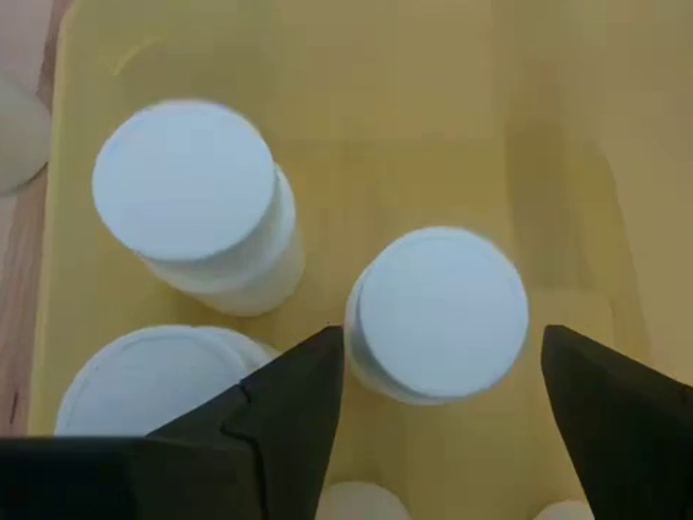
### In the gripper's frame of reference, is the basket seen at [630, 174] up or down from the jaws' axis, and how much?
up 21 millimetres

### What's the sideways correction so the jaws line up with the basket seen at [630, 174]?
right 86 millimetres

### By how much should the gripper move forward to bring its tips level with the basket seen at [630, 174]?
102 millimetres

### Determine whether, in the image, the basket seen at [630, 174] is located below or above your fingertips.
above

